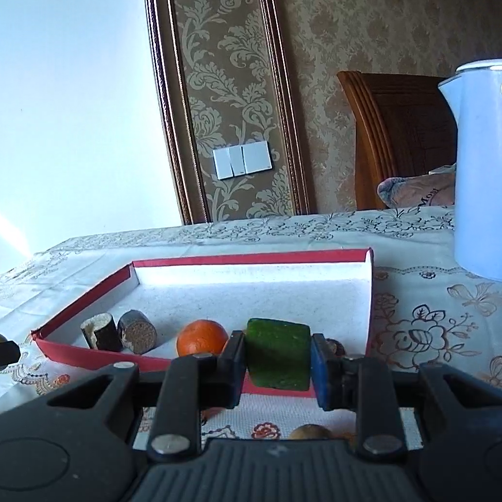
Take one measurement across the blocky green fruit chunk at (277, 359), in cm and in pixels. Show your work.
True size ≈ 2.7 cm
Edges: (277, 389), (278, 320)
Size in the image = √((278 − 277)² + (389 − 320)²) = 69 px
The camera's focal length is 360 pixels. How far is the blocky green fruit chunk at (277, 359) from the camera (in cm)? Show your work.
Depth = focal length × true size / size in the image = 360 × 2.7 / 69 = 14.1 cm
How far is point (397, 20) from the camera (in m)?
1.27
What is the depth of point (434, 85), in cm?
135.8
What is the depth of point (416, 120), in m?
1.28
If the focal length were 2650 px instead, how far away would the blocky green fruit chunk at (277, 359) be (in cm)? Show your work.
Depth = focal length × true size / size in the image = 2650 × 2.7 / 69 = 103.7 cm
